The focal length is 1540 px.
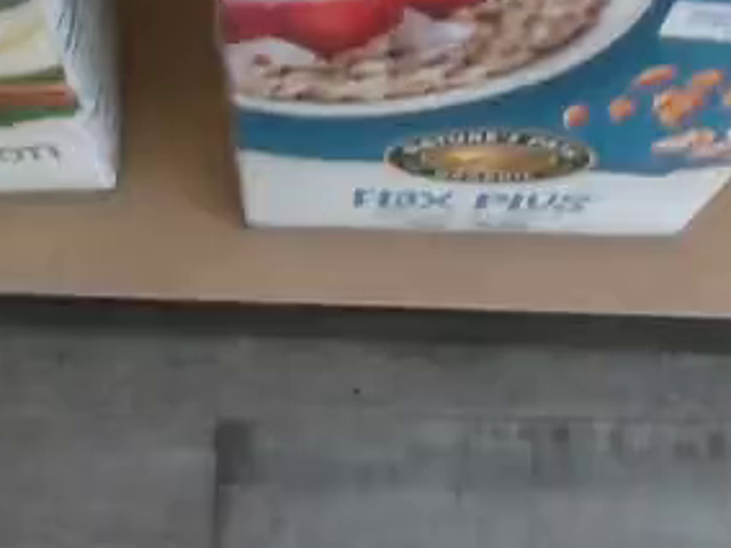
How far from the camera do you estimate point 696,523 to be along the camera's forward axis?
0.514 m

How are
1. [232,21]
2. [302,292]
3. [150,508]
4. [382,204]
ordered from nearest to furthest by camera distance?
1. [232,21]
2. [382,204]
3. [302,292]
4. [150,508]

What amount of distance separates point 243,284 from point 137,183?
0.043 meters

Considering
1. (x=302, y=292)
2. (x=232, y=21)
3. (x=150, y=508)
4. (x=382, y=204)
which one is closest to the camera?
(x=232, y=21)

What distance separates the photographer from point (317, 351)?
0.521 metres

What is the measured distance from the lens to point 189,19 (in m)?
0.459

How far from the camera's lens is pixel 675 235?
1.496 ft

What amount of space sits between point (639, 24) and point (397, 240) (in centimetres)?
16.0

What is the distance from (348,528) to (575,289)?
0.118 metres

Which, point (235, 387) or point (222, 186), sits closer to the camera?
point (222, 186)

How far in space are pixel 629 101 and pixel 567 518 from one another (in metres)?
0.212

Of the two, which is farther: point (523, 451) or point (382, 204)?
point (523, 451)

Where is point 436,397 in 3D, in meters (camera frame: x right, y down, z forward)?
(0.024, 0.041, 0.519)

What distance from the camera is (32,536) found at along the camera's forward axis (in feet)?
1.668

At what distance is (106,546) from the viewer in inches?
20.01

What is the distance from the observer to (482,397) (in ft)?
1.704

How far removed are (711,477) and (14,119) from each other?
267 millimetres

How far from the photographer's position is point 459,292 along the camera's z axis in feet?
1.489

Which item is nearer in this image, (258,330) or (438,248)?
(438,248)

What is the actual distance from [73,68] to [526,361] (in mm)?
220

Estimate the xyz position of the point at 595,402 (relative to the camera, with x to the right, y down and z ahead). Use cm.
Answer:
(7.6, 4.3, 52.0)

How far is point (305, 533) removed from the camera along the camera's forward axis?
1.675 ft

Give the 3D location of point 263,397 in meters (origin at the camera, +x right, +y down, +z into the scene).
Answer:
(-0.034, 0.041, 0.518)
